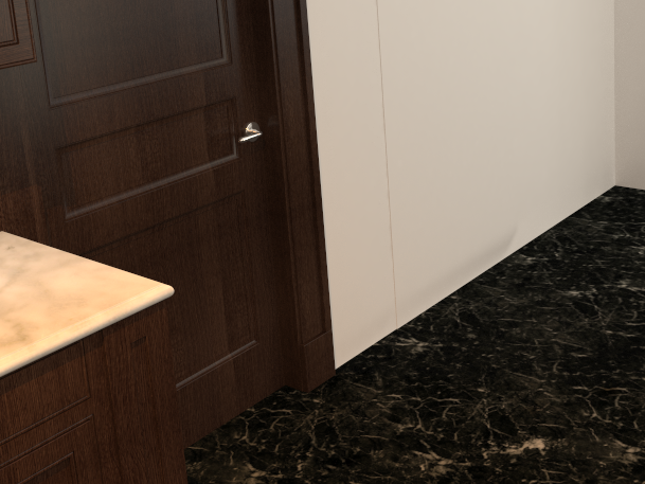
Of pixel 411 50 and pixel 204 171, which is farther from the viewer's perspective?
pixel 411 50

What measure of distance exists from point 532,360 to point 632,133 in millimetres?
1996

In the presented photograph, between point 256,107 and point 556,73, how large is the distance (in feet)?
6.26

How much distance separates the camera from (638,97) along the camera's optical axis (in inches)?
187

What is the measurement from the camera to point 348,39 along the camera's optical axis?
313cm

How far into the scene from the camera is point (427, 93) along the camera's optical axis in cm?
353

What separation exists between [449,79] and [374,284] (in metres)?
0.86

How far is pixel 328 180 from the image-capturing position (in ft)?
10.4

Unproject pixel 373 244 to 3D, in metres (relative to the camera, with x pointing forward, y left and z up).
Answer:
(3.44, -0.19, -0.01)

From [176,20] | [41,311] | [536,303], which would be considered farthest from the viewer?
[536,303]

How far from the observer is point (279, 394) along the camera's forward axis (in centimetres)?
327

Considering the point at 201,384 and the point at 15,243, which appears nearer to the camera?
the point at 15,243

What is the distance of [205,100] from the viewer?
2794 millimetres

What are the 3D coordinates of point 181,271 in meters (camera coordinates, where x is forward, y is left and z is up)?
(2.88, 0.43, -0.09)

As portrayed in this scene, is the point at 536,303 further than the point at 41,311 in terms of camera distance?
Yes

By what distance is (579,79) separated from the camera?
4.50 m

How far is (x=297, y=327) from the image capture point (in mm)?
3194

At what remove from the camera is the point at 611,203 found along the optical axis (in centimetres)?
475

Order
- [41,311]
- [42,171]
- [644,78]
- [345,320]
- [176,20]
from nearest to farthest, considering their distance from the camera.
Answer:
[41,311] < [42,171] < [176,20] < [345,320] < [644,78]

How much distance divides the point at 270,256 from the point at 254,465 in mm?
654

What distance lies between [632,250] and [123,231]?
2.46 m

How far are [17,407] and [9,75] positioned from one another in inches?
34.2

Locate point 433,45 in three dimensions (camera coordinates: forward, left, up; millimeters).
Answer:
(3509, -426, 749)
